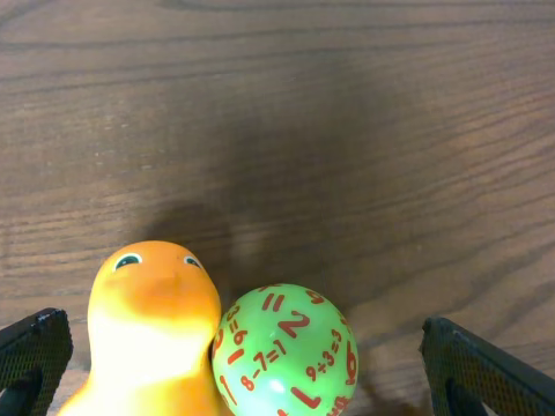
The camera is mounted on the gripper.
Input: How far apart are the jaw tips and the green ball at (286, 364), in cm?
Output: Around 5.8 cm, I'd say.
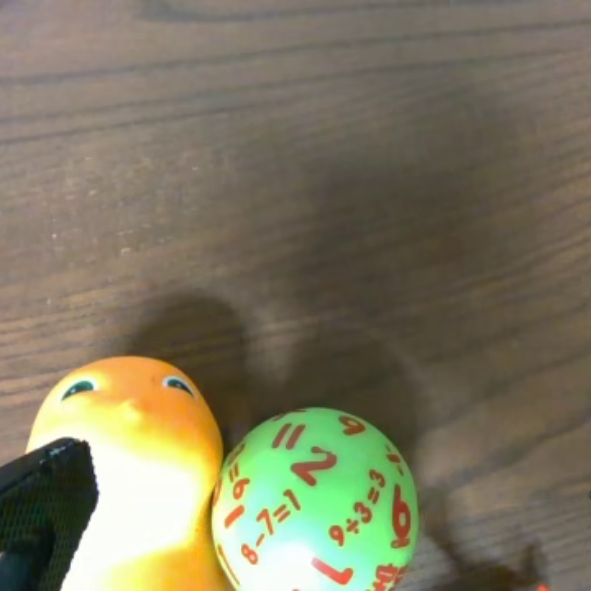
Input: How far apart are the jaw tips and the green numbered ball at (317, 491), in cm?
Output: Around 5.7 cm, I'd say.
